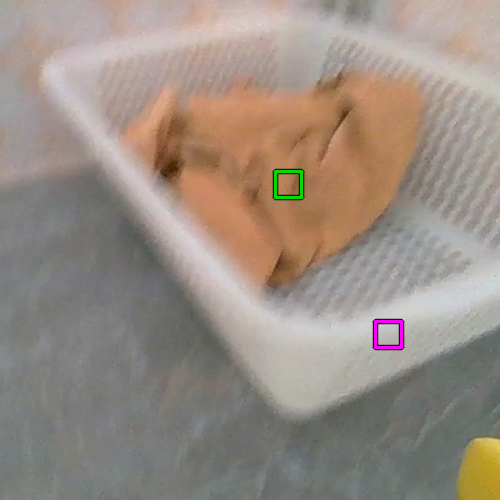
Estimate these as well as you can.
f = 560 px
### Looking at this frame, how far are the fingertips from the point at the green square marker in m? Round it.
0.30 m

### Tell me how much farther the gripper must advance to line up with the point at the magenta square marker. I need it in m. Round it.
0.10 m

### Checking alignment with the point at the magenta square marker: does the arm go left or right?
Right

